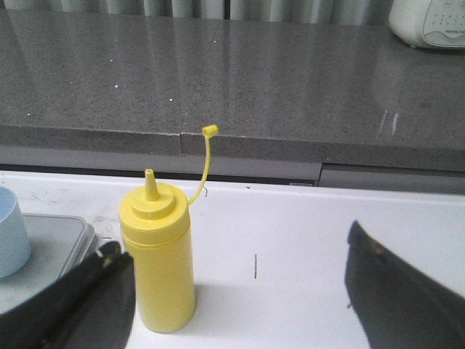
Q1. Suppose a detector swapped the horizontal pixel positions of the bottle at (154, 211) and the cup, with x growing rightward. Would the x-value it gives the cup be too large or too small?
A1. Too large.

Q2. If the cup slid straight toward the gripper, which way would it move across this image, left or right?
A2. Right.

